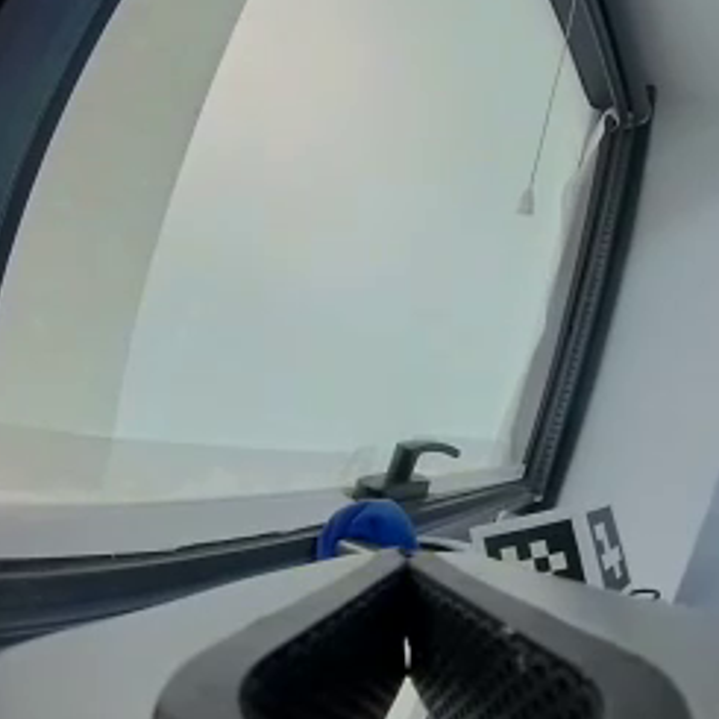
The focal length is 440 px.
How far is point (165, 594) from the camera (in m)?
0.22
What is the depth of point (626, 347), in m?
0.76
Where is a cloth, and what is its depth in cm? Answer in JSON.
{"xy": [368, 529], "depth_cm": 31.0}
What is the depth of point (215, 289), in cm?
27.9
